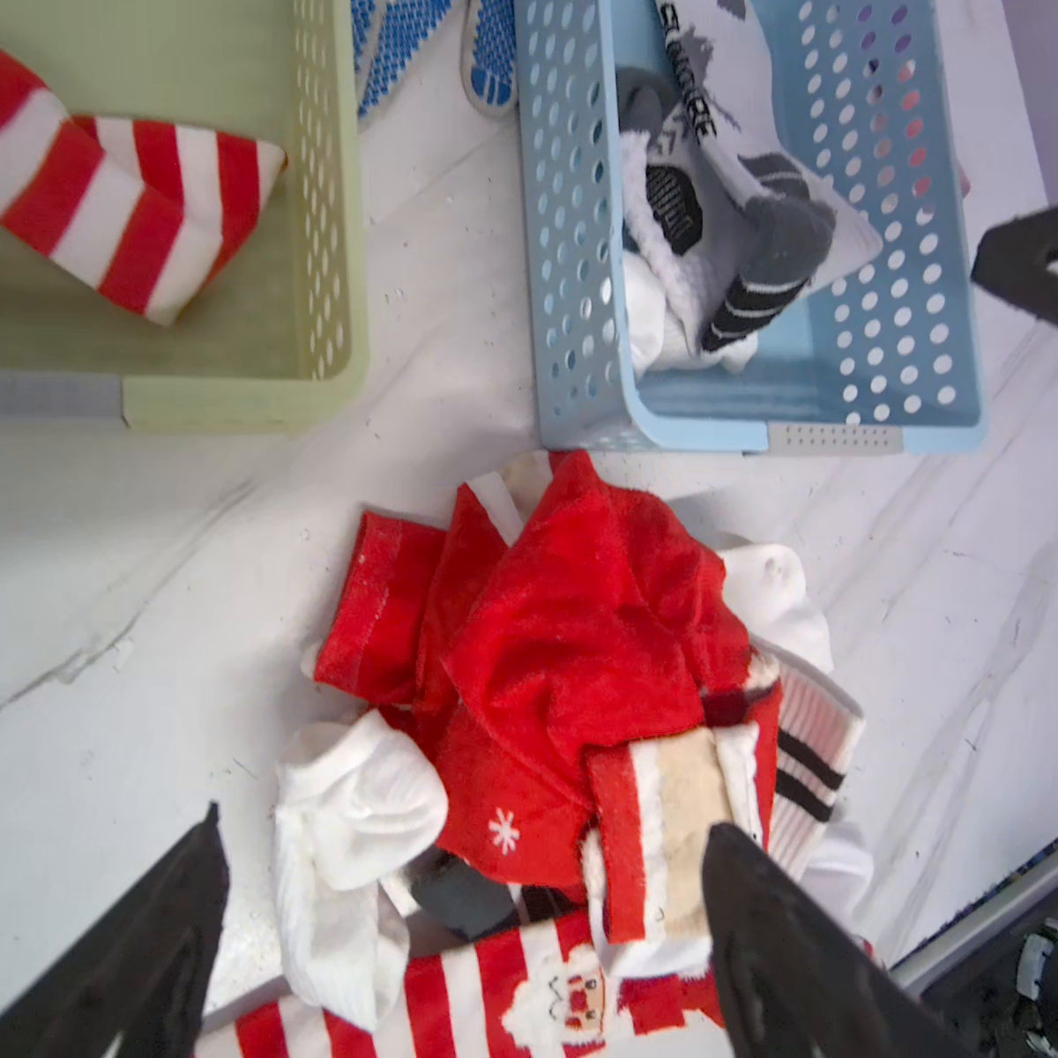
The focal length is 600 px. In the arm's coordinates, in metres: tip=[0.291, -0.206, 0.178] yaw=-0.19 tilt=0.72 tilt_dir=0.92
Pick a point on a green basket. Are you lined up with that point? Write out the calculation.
Green basket: pixel (260, 361)
Where the gripper would land if it went straight down: (352, 737)
Offset right in the picture ≈ -0.035 m
Offset up in the picture ≈ 0.134 m
Picture right, in the arm's axes = (cos(yaw), sin(yaw)) = (cos(-0.19), sin(-0.19)) = (0.982, -0.189)
Picture up, in the arm's axes = (-sin(yaw), cos(yaw)) = (0.189, 0.982)
Move = offset right × picture right + offset up × picture up = -0.035 × (0.982, -0.189) + 0.134 × (0.189, 0.982) = (-0.009, 0.138) m
Target = tip + move = (0.291, -0.206) + (-0.009, 0.138) = (0.282, -0.068) m
Length of the move = √((-0.009)² + 0.138²) = 0.138 m
Lined up (within 0.02 m)? 0.138 ≥ 0.02, so no
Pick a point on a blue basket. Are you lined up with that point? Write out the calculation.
Blue basket: pixel (860, 376)
Where the gripper would land if it went straight down: (352, 737)
Offset right in the picture ≈ 0.283 m
Offset up in the picture ≈ 0.163 m
Picture right, in the arm's axes = (cos(yaw), sin(yaw)) = (cos(-0.19), sin(-0.19)) = (0.982, -0.189)
Picture up, in the arm's axes = (-sin(yaw), cos(yaw)) = (0.189, 0.982)
Move = offset right × picture right + offset up × picture up = 0.283 × (0.982, -0.189) + 0.163 × (0.189, 0.982) = (0.309, 0.107) m
Target = tip + move = (0.291, -0.206) + (0.309, 0.107) = (0.600, -0.099) m
Length of the move = √(0.309² + 0.107²) = 0.327 m
Lined up (within 0.02 m)? 0.327 ≥ 0.02, so no
